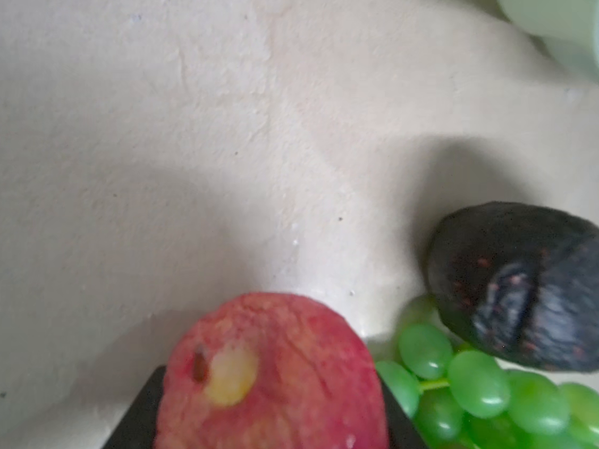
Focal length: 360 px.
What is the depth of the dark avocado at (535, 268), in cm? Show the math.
True size ~ 4.8 cm
Edge pixels: (516, 362), (549, 208)
Size in the image = sqrt((549 - 516)**2 + (362 - 208)**2) = 157 px
Distance from the camera = focal length * true size / size in the image = 360 * 4.8 / 157 = 11.0 cm
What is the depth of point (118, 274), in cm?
10.2
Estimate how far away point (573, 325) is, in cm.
10.5
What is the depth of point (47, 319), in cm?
9.7
